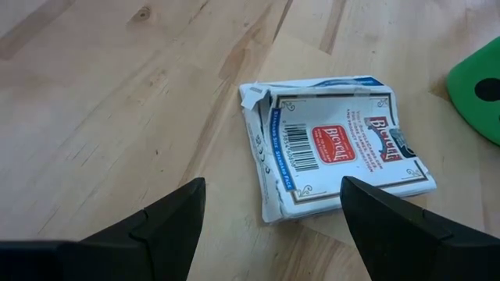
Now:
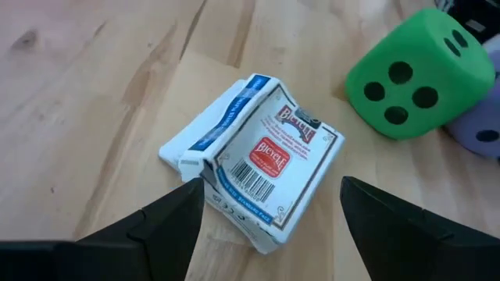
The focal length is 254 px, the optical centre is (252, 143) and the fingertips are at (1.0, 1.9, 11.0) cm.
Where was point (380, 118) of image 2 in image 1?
[491, 121]
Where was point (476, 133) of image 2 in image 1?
out of view
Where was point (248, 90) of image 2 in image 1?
[352, 81]
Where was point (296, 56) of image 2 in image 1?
[391, 46]
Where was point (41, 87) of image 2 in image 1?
[151, 56]
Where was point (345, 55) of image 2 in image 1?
[447, 49]
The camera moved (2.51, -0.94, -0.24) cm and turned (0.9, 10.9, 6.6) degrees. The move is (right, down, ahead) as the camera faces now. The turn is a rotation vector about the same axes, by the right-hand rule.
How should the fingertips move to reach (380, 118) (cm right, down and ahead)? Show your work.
In image 1: (491, 121)
Lens distortion: small
With the camera's turn undone = (491, 121) rotated by (-0.9, -10.9, -6.6) degrees = (410, 107)
Shift in x = 410 − 380 = 30 px
Pixels from centre = 410 − 252 = 158 px
Depth = (focal length × move right − pixels from centre × move ahead) / shift = (254 × 2.51 − 158 × (-0.24)) / 30 = (637.54 − (-37.92)) / 30 = 675.46 / 30 = 22.5 cm
Right of the camera = (x − centre x) × depth / focal length = (380 − 252) × 22.5 / 254 = 11.3 cm
Down from the camera = (y − centre y) × depth / focal length = (118 − 143) × 22.5 / 254 = -2.2 cm
From the fingertips = (right, down, depth) − fingertips = (11.3, -2.2, 22.5) − (1.0, 1.9, 11.0) = (10.3, -4.1, 11.5) cm
Is that point where the fingertips would close? no
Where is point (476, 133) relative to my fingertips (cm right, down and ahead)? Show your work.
In image 1: out of view, so can't triangulate
Estimated depth ≈ 25.5 cm
Right of the camera ≈ 22.8 cm
Down from the camera ≈ -0.9 cm
From the fingertips = (right, down, depth) − fingertips = (22.8, -0.9, 25.5) − (1.0, 1.9, 11.0) = (21.8, -2.8, 14.5) cm
Is that point where the fingertips would close? no
